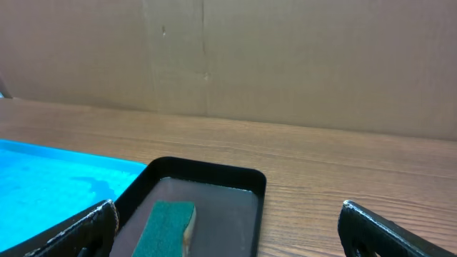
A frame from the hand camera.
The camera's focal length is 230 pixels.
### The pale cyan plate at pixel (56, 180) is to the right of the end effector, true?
no

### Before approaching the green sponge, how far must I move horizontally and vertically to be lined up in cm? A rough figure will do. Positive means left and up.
(7, -15)

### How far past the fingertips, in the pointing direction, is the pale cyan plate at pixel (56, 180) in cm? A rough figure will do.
24

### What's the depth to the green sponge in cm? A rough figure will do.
26

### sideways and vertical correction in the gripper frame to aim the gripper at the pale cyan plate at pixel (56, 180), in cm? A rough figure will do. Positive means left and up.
(29, -17)

